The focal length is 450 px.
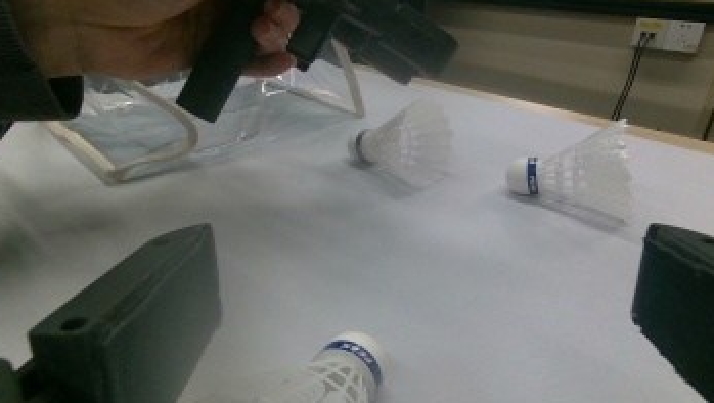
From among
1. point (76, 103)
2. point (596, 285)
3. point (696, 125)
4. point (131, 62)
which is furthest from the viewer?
point (696, 125)

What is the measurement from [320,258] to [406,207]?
77 mm

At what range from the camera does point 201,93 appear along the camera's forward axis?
0.879 ft

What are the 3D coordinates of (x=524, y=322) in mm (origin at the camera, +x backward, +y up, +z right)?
(-199, -56, 77)

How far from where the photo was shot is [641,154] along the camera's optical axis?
1.201 feet

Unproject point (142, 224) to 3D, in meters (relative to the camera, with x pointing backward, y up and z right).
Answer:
(-0.287, -0.014, -0.134)

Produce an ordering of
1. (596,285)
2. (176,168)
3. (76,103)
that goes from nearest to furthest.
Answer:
(596,285)
(76,103)
(176,168)

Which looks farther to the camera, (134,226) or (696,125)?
(696,125)

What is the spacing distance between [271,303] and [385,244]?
0.248 feet

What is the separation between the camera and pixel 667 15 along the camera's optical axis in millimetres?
1204

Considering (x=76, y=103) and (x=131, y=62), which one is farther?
(x=76, y=103)

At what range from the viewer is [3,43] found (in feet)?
0.692

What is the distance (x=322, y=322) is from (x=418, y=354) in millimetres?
47

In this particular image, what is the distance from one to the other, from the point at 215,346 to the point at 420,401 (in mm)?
90

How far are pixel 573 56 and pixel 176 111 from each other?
1.447 meters

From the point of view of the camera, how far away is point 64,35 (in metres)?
0.229

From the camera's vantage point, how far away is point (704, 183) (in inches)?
12.47

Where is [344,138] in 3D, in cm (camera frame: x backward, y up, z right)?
(-41.5, 5.8, -1.0)

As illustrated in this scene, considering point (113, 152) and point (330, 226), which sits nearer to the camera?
point (330, 226)

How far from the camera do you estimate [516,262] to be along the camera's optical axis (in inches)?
9.42

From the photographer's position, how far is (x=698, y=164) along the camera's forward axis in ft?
1.136

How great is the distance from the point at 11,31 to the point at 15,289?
0.406 feet

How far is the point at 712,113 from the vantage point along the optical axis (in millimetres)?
1203
